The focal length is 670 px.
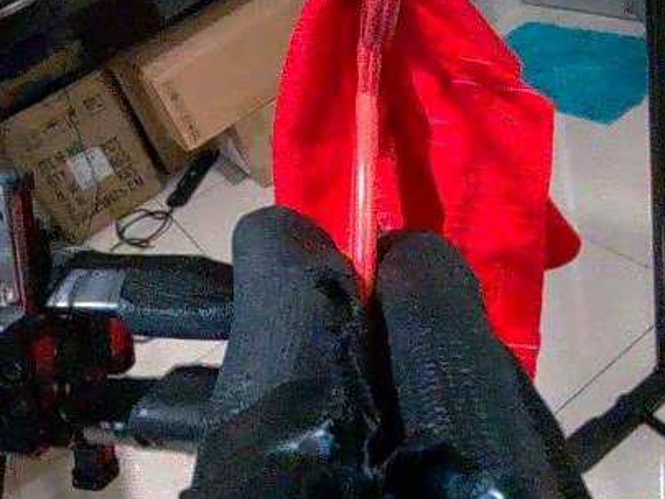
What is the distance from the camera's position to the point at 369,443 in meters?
0.063

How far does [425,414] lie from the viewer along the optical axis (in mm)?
62

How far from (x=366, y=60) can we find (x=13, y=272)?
0.119 metres

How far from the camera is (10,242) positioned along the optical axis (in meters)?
0.178

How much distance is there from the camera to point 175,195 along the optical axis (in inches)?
62.88

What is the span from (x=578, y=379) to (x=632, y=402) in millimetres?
75

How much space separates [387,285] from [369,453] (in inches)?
0.81

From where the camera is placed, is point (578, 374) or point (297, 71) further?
point (578, 374)

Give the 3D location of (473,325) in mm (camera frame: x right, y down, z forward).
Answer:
(14, 8, 70)

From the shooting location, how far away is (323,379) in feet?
0.210

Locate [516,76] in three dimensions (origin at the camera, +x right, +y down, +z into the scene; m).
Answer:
(0.042, -0.039, 0.150)

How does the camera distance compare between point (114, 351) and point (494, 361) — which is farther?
point (114, 351)

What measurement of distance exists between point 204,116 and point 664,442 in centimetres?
99.0

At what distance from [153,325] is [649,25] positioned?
67.1cm

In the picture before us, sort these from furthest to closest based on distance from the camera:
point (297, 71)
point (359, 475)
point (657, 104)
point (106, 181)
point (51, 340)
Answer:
point (106, 181), point (657, 104), point (51, 340), point (297, 71), point (359, 475)

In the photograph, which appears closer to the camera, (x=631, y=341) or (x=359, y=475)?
(x=359, y=475)

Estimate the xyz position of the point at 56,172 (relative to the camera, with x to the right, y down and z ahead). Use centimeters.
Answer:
(-63.7, -17.8, 150.0)

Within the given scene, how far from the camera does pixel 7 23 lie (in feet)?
3.615

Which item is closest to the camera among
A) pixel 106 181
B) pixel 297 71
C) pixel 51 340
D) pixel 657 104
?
pixel 297 71

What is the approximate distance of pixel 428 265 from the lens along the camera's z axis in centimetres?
8.1

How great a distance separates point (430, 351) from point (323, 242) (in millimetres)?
31

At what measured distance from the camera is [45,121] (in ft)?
4.719

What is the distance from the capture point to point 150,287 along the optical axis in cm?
18.6
